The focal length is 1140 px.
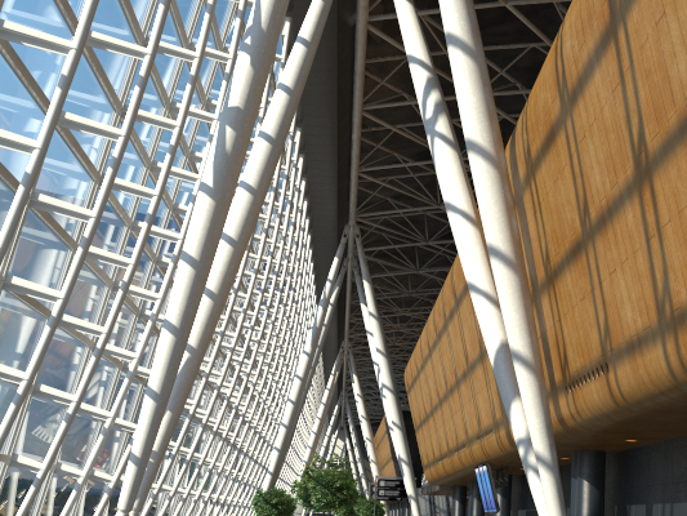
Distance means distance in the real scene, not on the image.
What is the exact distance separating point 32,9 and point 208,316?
8.40 m

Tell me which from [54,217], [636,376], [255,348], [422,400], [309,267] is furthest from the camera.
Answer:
[309,267]

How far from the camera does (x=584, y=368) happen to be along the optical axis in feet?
54.3

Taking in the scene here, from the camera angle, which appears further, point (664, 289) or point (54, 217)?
point (54, 217)

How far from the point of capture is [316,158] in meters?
40.9

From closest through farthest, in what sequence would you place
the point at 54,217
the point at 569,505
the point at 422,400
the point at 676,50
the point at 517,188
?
the point at 676,50, the point at 54,217, the point at 517,188, the point at 569,505, the point at 422,400

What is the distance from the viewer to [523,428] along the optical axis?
66.1 feet

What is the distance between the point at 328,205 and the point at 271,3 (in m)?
28.3

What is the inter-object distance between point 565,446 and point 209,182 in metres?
8.47

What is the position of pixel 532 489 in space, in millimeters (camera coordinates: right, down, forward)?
(3355, 4064, 19794)

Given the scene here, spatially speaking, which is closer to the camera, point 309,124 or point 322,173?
point 309,124

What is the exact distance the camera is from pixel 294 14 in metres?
29.9

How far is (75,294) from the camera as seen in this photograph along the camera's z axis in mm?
18166

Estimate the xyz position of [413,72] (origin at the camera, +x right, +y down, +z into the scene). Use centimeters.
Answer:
(136, -359, 2338)

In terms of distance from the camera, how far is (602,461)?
864 inches

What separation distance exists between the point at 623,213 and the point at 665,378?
198 cm

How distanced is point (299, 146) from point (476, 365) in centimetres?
1304

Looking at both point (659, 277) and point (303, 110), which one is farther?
point (303, 110)

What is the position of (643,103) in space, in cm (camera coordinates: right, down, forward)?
(309, -155, 1219)

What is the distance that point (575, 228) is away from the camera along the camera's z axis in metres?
15.8

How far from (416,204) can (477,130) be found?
39.2m

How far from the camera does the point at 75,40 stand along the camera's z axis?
12317 mm

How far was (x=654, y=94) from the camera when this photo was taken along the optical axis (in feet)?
38.9
